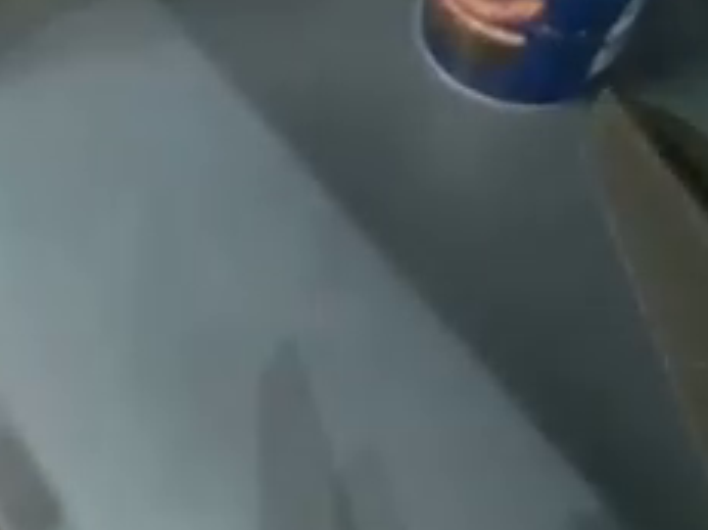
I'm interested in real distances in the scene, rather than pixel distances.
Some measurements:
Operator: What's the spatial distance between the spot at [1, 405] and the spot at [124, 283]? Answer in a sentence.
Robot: Taking depth into account, the spot at [1, 405] and the spot at [124, 283] are 0.052 m apart.
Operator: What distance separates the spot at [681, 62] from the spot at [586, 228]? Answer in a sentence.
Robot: The distance separating the spot at [681, 62] and the spot at [586, 228] is roughly 0.071 m.
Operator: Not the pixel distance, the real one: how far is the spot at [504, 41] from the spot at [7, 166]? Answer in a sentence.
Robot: The 3D distance between the spot at [504, 41] and the spot at [7, 166] comes to 0.163 m.
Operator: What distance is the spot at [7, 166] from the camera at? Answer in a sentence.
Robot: Seen from the camera, the spot at [7, 166] lies at a depth of 0.321 m.
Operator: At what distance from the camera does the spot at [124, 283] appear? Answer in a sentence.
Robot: The spot at [124, 283] is at a depth of 0.308 m.
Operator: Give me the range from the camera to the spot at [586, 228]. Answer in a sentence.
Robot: The distance from the camera to the spot at [586, 228] is 0.327 m.
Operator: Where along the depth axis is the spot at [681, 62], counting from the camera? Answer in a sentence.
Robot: The camera sees the spot at [681, 62] at a depth of 0.352 m.
